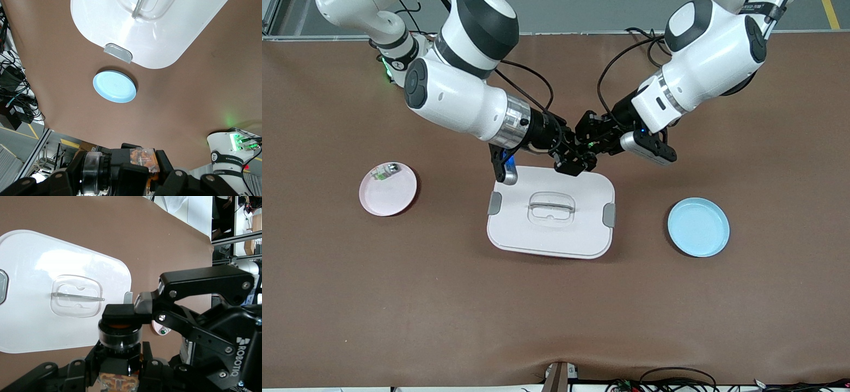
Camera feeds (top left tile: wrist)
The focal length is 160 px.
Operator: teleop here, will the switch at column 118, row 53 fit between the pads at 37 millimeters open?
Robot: yes
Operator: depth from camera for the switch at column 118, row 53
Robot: 35.6 centimeters
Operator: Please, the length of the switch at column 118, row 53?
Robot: 6.5 centimeters
